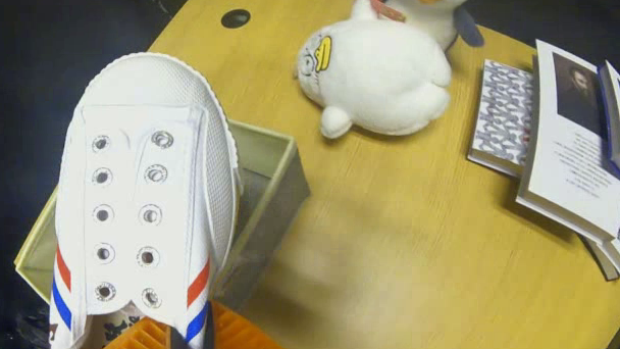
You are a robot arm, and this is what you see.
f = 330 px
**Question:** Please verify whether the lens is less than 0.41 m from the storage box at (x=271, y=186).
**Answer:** yes

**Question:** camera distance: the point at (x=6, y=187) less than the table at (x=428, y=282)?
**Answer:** no

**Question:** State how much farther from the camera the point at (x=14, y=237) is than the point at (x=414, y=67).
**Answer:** about 0.384 m

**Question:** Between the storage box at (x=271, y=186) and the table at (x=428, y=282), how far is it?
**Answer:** about 0.253 m

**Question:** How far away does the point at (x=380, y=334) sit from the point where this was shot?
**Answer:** about 0.351 m

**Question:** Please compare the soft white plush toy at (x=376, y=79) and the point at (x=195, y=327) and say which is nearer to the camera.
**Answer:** the point at (x=195, y=327)

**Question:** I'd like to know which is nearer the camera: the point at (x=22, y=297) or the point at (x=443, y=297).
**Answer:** the point at (x=443, y=297)

